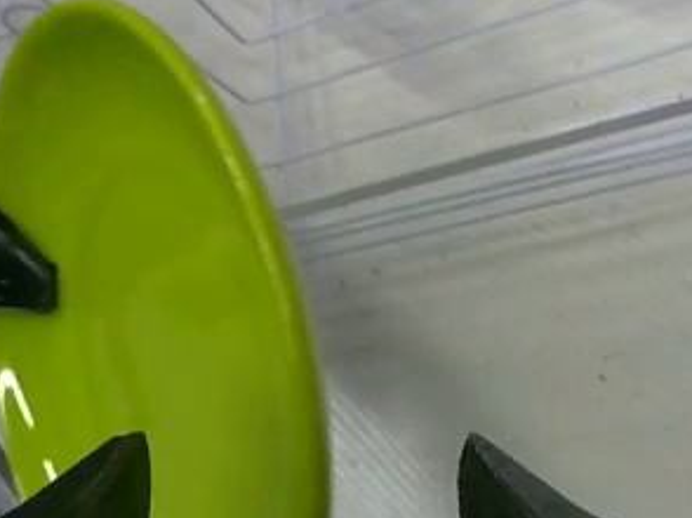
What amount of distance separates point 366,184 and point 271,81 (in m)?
0.074

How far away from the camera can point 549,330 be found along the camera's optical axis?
13.28 inches

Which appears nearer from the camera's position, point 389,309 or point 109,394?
point 109,394

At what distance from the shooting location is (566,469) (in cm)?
32.3

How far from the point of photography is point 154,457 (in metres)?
0.207

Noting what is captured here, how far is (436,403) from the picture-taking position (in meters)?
0.351

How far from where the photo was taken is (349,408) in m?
0.367

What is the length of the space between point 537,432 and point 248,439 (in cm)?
18.2

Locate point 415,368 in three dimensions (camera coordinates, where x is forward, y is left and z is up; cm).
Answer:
(35.8, -2.6, -4.2)

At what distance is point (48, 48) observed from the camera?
19.1cm

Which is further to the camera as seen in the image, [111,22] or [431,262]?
[431,262]

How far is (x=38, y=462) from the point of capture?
23.4cm

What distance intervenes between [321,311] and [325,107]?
9.0 centimetres

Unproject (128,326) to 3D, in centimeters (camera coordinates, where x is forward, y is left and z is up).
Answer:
(21.7, 5.2, -1.6)

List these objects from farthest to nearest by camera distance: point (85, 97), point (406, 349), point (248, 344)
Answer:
point (406, 349) > point (85, 97) > point (248, 344)

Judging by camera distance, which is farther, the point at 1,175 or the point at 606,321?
the point at 606,321

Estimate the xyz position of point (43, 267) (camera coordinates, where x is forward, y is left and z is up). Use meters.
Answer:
(0.230, 0.076, -0.002)

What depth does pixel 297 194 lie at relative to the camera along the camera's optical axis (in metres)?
0.401

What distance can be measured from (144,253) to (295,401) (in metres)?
0.088

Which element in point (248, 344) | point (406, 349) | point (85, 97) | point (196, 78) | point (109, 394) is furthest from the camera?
point (406, 349)

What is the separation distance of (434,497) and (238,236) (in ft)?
0.660

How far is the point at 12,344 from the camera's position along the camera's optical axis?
24.2cm

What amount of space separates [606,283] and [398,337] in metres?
0.081
